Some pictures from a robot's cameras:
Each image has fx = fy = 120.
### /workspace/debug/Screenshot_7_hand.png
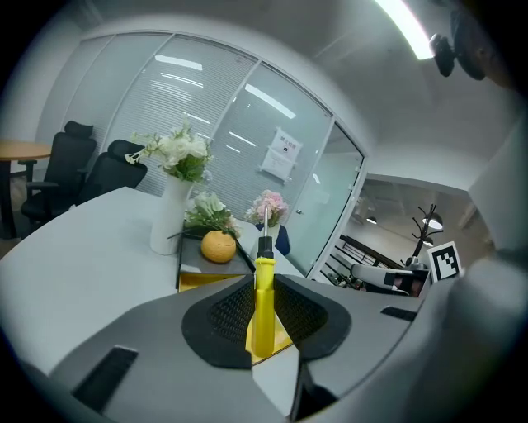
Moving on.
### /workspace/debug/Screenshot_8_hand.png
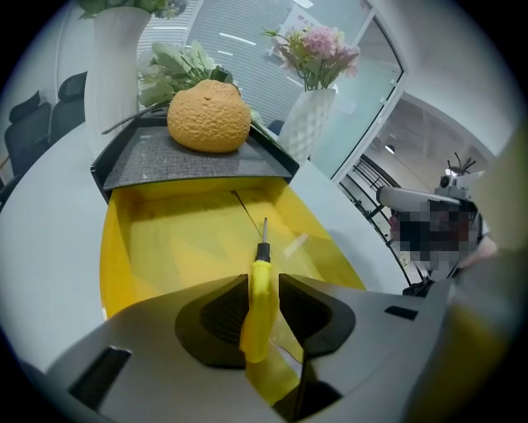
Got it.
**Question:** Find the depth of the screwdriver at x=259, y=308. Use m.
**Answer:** 0.09 m

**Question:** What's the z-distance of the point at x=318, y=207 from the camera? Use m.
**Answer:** 0.27 m

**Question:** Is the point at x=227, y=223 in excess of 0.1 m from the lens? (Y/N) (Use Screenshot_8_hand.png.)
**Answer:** Y

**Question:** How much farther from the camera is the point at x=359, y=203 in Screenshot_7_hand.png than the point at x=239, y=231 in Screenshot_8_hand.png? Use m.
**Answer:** 3.23 m

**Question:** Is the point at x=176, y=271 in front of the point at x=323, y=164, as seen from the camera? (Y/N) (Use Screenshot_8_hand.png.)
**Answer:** Y

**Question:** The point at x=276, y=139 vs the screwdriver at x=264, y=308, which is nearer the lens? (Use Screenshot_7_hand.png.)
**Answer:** The screwdriver at x=264, y=308

